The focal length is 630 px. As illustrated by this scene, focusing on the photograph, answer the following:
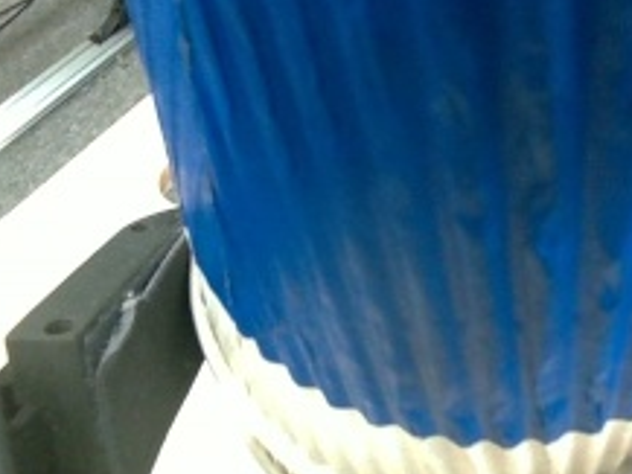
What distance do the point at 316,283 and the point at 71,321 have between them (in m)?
0.031

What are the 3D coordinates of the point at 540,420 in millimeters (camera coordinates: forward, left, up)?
(63, -23, -19)

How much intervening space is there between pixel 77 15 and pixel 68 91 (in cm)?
27.4

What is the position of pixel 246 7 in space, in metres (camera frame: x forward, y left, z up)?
(0.041, 0.004, 0.015)

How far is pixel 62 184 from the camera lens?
18.74 inches

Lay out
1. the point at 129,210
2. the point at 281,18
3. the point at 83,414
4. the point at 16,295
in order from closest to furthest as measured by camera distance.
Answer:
the point at 281,18 → the point at 83,414 → the point at 16,295 → the point at 129,210

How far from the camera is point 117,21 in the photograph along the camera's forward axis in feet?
4.923

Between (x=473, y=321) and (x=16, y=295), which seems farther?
(x=16, y=295)

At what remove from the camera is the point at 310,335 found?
0.062 metres

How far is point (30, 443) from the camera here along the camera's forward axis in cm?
6.9

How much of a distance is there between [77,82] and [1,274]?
3.556ft

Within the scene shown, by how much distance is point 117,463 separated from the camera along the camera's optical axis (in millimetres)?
75

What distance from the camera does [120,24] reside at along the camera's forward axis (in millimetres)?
1507

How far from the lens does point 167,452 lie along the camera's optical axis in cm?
37.6

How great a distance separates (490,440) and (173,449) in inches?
13.44

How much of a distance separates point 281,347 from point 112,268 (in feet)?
0.094

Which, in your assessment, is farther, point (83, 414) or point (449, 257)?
point (83, 414)

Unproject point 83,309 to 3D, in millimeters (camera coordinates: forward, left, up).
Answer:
(74, 26, -8)

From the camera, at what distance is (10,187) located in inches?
50.12

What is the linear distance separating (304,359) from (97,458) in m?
0.027

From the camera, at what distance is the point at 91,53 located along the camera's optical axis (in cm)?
145.9

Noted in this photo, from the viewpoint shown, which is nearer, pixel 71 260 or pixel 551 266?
pixel 551 266

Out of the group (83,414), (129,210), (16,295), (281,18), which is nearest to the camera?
(281,18)
